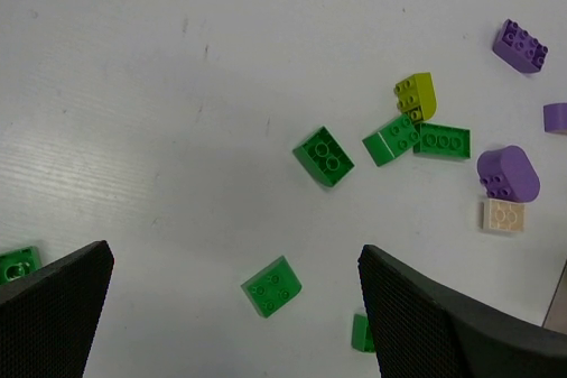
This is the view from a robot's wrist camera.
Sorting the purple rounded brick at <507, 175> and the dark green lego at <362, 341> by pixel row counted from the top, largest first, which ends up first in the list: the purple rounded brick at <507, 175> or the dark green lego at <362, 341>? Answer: The dark green lego
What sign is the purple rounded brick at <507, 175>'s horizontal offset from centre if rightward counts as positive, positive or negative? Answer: Positive
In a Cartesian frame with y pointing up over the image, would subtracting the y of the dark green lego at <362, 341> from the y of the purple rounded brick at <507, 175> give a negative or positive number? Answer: Positive
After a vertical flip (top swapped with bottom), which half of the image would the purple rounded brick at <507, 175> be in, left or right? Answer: Right
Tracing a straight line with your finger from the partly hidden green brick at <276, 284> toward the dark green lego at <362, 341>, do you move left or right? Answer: Right
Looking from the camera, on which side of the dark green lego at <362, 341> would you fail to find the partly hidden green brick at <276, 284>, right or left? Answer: Right
